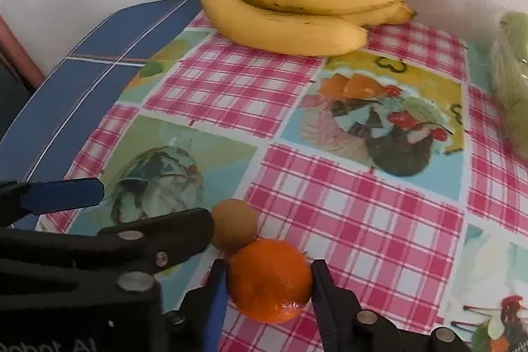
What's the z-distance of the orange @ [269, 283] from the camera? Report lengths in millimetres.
100 mm.
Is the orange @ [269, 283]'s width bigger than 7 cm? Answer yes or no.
No.
